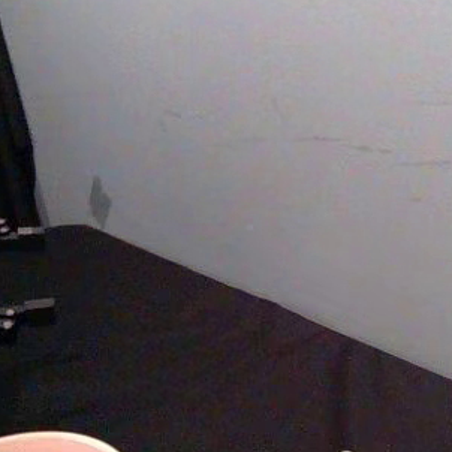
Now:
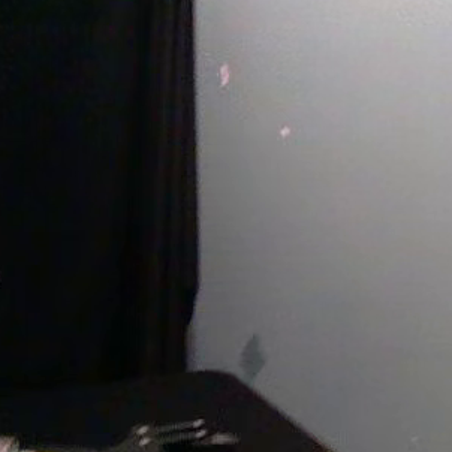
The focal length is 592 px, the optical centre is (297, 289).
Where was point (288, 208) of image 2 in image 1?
[93, 25]
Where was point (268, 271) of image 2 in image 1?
[91, 102]
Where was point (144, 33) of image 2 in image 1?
out of view
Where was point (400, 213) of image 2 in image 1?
out of view
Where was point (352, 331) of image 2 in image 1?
[178, 138]
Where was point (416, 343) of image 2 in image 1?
[234, 130]
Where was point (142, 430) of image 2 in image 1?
out of view
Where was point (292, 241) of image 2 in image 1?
[105, 61]
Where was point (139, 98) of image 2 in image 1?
out of view
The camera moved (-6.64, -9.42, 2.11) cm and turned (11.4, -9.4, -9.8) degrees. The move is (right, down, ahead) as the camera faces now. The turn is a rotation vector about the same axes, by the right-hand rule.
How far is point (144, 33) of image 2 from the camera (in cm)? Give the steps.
Match in image 1: out of view, so can't triangulate
Depth by eye ≈ 94.1 cm
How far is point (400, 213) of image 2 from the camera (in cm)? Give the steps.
Match in image 1: out of view, so can't triangulate
Depth by eye ≈ 59.3 cm
